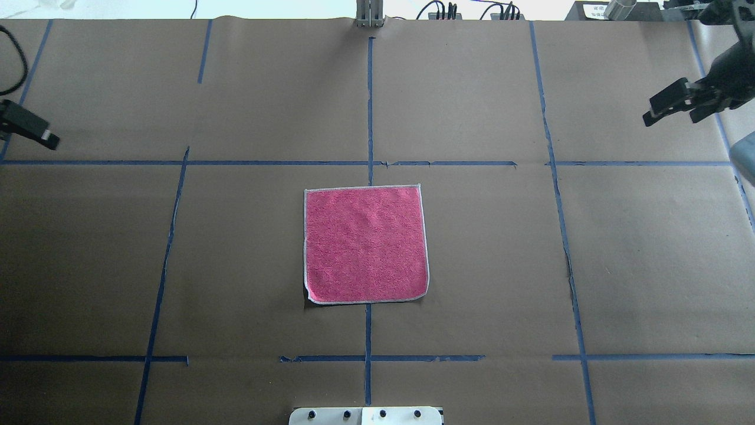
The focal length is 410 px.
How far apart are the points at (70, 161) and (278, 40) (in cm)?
53.8
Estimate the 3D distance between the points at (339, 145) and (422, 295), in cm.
37.2
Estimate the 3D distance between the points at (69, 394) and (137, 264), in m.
0.246
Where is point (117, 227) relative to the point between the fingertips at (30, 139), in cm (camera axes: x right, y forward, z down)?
1.1, 19.5, 14.5
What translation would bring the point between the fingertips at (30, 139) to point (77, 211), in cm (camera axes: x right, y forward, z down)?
-8.1, 20.9, 11.3
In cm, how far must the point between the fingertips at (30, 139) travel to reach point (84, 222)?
25.2
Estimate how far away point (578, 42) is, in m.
1.021
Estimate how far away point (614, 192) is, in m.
0.879
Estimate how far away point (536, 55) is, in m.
1.002
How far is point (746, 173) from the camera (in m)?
0.512
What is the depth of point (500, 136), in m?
0.927
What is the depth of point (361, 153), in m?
0.902
